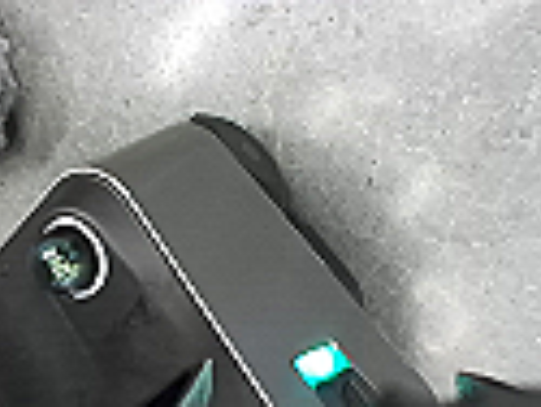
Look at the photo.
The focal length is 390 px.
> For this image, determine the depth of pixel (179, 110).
approx. 20.6in
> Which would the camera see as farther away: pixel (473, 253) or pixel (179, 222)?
pixel (473, 253)
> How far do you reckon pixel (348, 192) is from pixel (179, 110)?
approx. 9.7in
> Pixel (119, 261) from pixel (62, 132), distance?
approx. 17.8in
